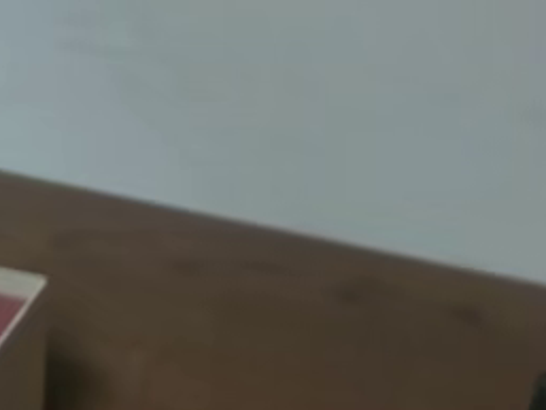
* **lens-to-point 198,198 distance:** 65 cm.
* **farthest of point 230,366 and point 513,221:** Point 513,221.
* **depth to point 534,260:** 63 cm.
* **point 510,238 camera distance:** 62 cm.
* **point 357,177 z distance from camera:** 62 cm.
